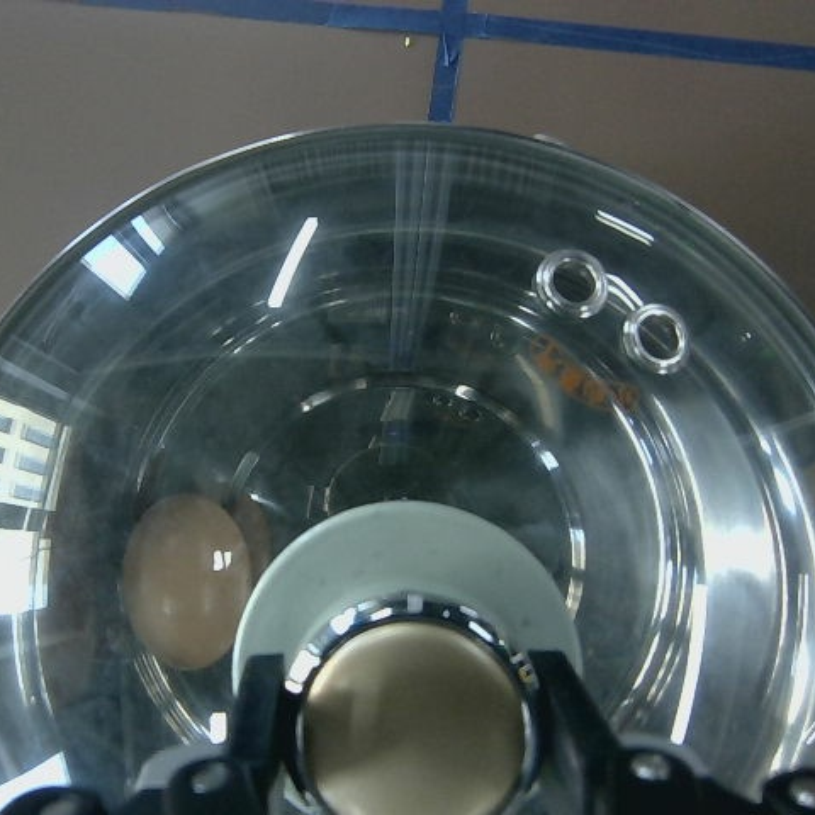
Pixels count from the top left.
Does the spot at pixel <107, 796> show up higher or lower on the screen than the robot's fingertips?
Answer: The spot at pixel <107, 796> is lower in the 2D image.
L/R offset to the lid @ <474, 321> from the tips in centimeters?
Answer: It comes to 3.1 centimetres right.
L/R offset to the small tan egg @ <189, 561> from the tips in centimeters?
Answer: It comes to 6.4 centimetres left.
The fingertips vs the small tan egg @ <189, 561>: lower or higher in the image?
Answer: In the image, the fingertips appear lower than the small tan egg @ <189, 561>.
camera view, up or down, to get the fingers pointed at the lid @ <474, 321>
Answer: Go up.
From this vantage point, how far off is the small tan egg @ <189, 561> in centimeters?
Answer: Around 26.0 centimetres.
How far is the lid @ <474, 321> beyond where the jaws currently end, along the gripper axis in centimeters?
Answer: That'd be 10.8 centimetres.
